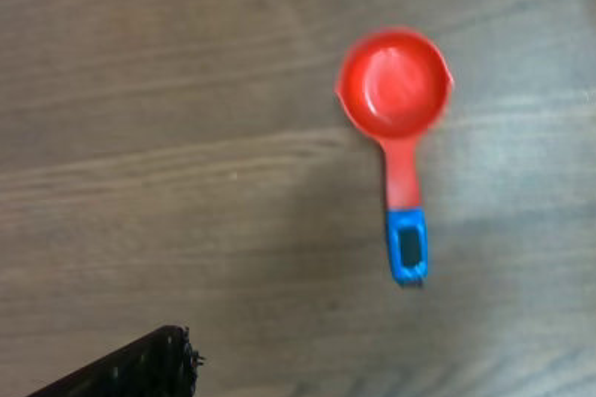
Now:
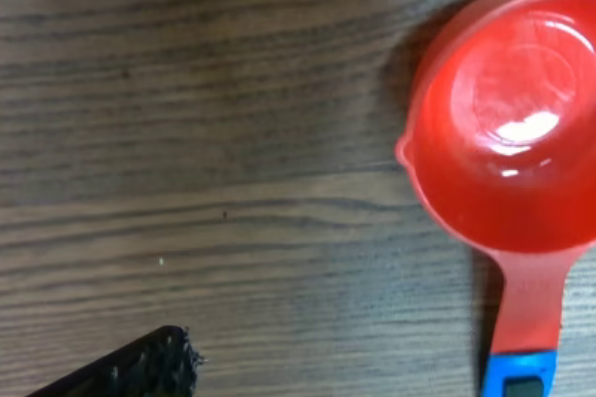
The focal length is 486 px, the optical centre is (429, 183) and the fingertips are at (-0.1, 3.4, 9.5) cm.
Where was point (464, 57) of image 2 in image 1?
[366, 68]
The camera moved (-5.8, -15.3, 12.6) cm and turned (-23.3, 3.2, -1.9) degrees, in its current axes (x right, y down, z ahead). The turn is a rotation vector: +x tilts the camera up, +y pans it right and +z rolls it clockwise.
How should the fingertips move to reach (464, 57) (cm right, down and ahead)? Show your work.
In image 1: (366, 68)
Lens distortion: small
Without the rotation = (366, 68) rotated by (23.3, -3.2, 1.9) degrees = (330, -184)
Parallax in y = -184 - 57 = -241 px
Pixels from centre = -184 - 183 = -367 px
Depth = (focal length * move down - pixels from centre * move ahead) / parallax = (486 * (-15.3) - (-367) * 12.6) / (-241) = (-7435.8 - (-4624.2)) / (-241) = -2811.6 / (-241) = 11.7 cm
Right of the camera = (x - centre x) * depth / focal length = (464 - 429) * 11.7 / 486 = 0.8 cm
Down from the camera = (y - centre y) * depth / focal length = (57 - 183) * 11.7 / 486 = -3.0 cm
Offset = (right, down, depth) - fingertips = (0.8, -3.0, 11.7) - (-0.1, 3.4, 9.5) = (0.9, -6.4, 2.2) cm
If I closed now, would that point be between the fingertips? no
